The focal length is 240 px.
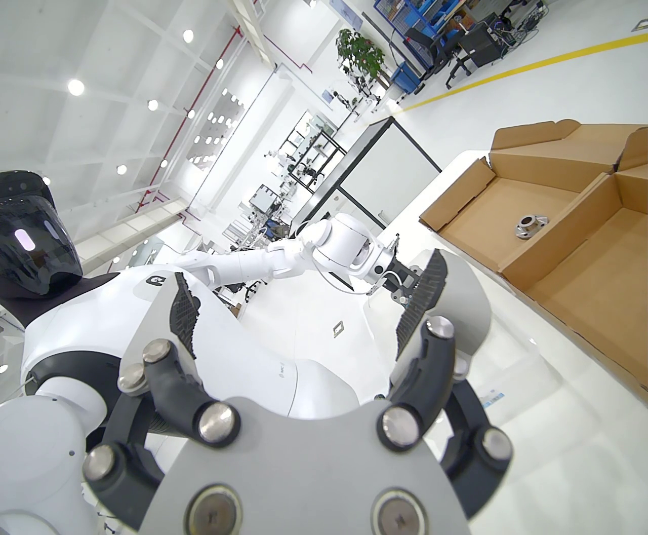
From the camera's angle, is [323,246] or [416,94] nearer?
[323,246]

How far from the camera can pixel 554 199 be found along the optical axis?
0.433 meters

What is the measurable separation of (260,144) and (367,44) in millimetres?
3010

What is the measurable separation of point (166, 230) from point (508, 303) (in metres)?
6.859

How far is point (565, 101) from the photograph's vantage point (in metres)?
1.435

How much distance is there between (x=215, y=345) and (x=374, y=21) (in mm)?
5069

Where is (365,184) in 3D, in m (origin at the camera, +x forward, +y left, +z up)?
(1.086, -0.234, 0.339)

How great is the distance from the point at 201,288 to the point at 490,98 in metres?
3.172

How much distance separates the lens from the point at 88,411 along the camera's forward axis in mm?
298

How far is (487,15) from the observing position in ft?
8.606

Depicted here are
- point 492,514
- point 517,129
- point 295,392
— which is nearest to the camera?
point 492,514

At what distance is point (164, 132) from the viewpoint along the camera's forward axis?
5.254m

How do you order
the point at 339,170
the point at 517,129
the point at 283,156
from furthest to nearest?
the point at 283,156, the point at 339,170, the point at 517,129

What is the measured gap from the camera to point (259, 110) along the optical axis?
18.264 ft

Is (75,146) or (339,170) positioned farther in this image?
(75,146)

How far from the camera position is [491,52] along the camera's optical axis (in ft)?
8.680

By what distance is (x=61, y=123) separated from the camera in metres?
3.221

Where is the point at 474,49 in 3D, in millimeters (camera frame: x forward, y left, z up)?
(2801, -2034, 2642)

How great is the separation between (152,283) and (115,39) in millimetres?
4770

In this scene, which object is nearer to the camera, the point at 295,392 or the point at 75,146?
the point at 295,392

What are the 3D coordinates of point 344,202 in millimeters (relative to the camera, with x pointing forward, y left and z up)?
(1108, -140, 258)

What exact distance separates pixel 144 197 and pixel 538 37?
755.2cm

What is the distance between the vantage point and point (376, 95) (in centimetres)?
464.6
